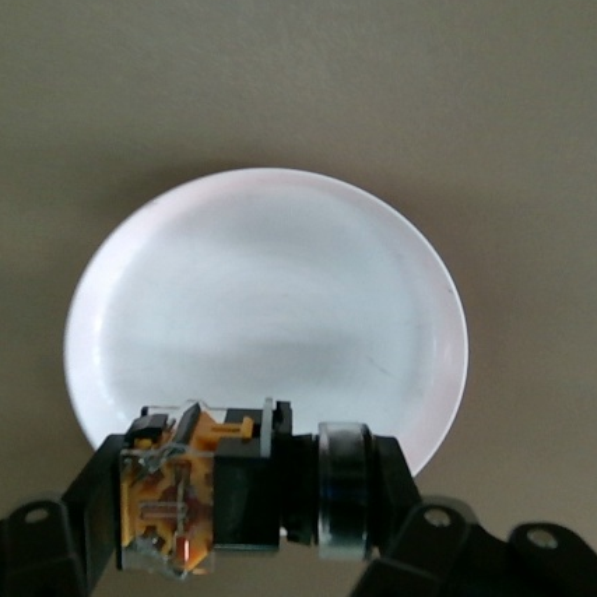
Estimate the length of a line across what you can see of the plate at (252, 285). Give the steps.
Real size ≈ 17.5 cm
Edges: (73, 298), (465, 329)
Size in the image = √((465 - 73)² + (329 - 298)²) = 393 px
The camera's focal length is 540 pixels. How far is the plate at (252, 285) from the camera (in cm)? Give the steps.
Distance = focal length · real size / size in the image = 540 · 17.5 / 393 = 24.0 cm
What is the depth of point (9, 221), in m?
0.245
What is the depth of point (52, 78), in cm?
22.9
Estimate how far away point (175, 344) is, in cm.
26.1
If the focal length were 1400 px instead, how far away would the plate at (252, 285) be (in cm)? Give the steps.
Distance = focal length · real size / size in the image = 1400 · 17.5 / 393 = 62.3 cm
